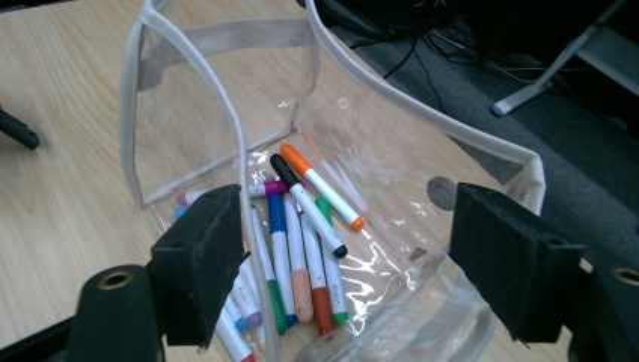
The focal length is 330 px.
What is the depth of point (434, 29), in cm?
182.8
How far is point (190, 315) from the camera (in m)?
0.07
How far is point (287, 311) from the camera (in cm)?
29.9
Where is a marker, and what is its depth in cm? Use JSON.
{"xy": [323, 227], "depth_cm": 33.3}
